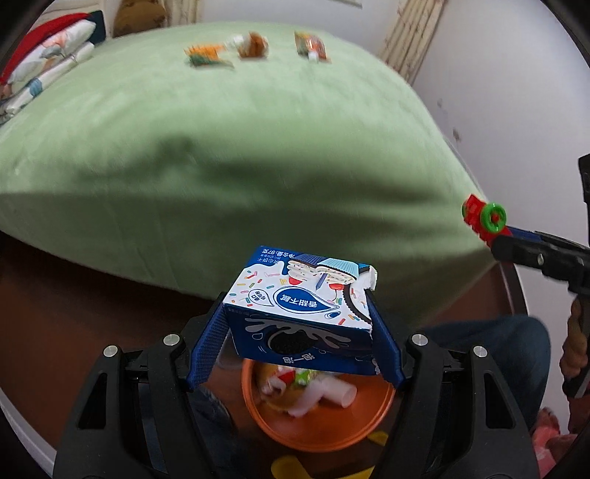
- Estimate the distance from the camera to the spot at column 319, row 347.
- 9.6 centimeters.
- Tell me: the spot at column 365, row 134 or the spot at column 401, row 265, which is nearer the camera?
- The spot at column 365, row 134.
- Out of the spot at column 136, row 291 and the spot at column 427, row 275, which is closer in?
- The spot at column 427, row 275.
- Estimate depth: the spot at column 462, row 248.
- 19.8 centimeters.
- Camera-to-spot at column 325, row 226 range?
- 19.3 centimeters.
